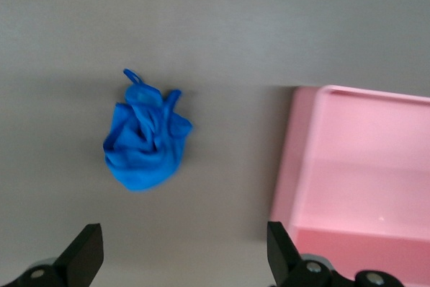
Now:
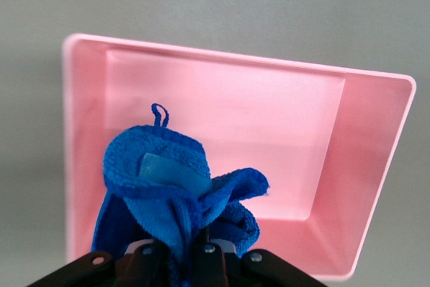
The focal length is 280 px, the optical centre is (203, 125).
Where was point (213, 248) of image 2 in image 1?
on the gripper
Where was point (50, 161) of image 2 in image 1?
[237, 182]
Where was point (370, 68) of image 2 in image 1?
out of view
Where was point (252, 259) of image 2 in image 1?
on the gripper
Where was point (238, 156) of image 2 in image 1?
[395, 181]
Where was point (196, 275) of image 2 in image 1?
on the gripper
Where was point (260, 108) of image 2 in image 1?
[420, 139]
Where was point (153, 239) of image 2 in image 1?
on the gripper
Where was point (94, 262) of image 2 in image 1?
on the gripper
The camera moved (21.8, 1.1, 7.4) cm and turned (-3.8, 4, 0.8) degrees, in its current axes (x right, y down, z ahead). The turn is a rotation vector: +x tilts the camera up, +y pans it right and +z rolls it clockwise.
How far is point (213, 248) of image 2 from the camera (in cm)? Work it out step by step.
In image 1: it moves with the camera, so can't triangulate
Depth by eye ≈ 11.7 cm
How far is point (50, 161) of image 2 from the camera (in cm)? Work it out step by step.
In image 1: (237, 182)
Lens distortion: small
Without the rotation = (237, 182) rotated by (3.8, -4, -0.8) degrees = (218, 162)
Parallax in x = 218 - 50 = 168 px
Pixels from centre = 218 - 203 = 15 px
Depth = (focal length * move right - pixels from centre * move ahead) / parallax = (280 * 21.8 - 15 * 7.4) / 168 = (6104 - 111) / 168 = 5993 / 168 = 35.7 cm
